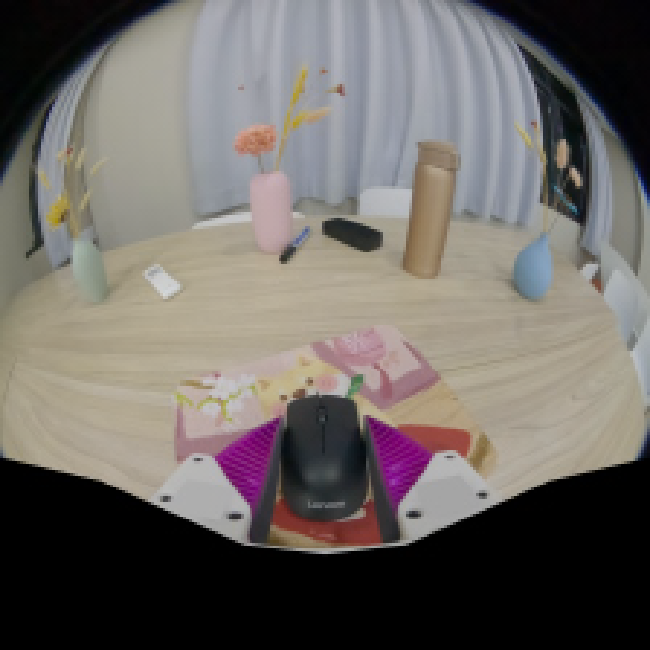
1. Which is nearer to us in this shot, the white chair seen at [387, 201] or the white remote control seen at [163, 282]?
The white remote control.
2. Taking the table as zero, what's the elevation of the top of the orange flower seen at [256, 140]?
0.229 metres.
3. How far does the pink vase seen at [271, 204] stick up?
0.138 metres.
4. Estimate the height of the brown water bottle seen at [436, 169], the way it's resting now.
0.208 metres.
